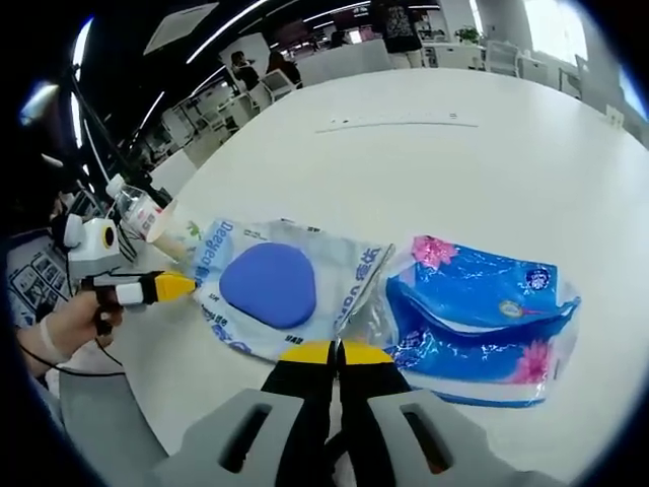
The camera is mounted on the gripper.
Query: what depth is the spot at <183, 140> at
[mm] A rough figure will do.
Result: 3754 millimetres
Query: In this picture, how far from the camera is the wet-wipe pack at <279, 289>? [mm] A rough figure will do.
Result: 166 millimetres
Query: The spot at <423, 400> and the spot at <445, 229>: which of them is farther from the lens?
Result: the spot at <445, 229>
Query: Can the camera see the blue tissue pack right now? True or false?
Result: true
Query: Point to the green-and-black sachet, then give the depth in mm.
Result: no green-and-black sachet in this image
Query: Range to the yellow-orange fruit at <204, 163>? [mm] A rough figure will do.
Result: can't see any yellow-orange fruit
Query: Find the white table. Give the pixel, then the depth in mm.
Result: <425, 172>, 209 millimetres
